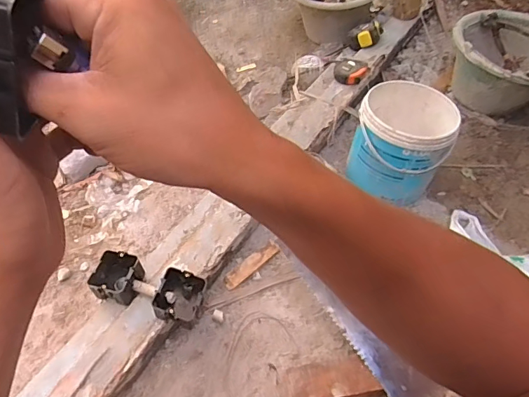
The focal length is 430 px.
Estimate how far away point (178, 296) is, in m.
0.66
